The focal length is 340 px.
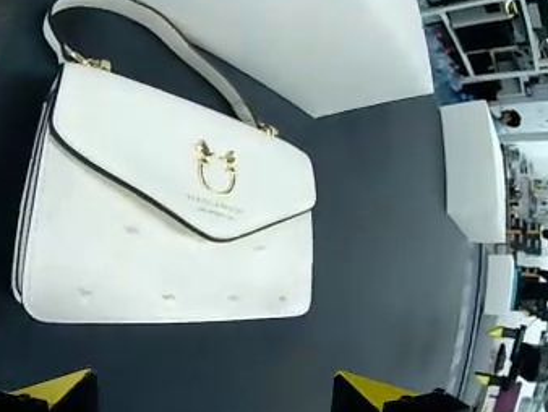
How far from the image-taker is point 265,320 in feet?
1.011

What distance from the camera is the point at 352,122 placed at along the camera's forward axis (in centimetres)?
46.1

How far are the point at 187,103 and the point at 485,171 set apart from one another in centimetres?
83.0

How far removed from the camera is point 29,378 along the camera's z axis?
0.154 m

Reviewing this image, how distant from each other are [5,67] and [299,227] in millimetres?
236

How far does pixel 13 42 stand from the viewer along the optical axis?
0.163 m

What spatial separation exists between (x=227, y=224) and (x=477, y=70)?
455.9 cm

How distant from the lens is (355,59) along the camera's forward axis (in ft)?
0.851

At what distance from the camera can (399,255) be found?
1.809ft

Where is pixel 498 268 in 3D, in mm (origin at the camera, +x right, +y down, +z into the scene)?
(1255, 277, 1578)

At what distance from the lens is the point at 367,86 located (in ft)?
0.971

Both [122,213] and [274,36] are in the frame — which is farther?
[274,36]

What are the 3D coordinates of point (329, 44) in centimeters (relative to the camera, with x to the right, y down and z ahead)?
(4.8, -12.7, 24.7)

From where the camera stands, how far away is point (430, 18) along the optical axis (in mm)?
3039

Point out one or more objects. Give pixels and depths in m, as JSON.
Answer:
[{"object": "rectangular white flap bag", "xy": [164, 223], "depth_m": 0.171}]

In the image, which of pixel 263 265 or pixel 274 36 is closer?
pixel 263 265

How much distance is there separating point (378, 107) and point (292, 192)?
36.9 cm

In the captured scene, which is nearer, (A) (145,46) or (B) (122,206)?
(B) (122,206)
